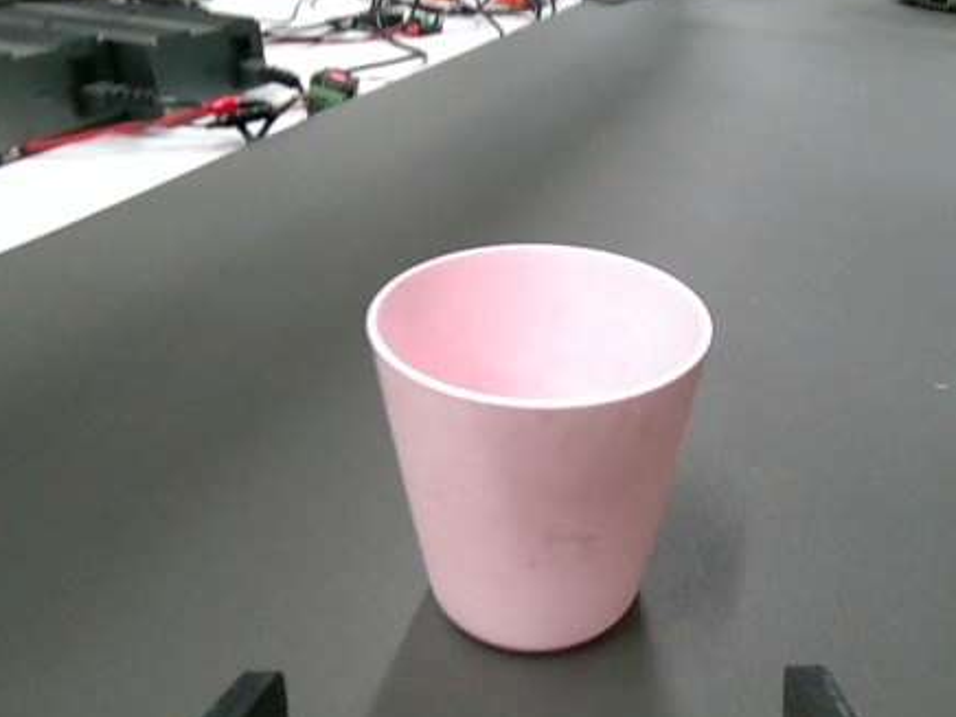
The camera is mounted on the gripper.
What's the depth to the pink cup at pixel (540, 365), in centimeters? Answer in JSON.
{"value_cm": 23.0}

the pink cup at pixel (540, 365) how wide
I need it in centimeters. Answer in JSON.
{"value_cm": 6.4}

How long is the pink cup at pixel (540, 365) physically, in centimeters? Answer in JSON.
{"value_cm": 9.9}

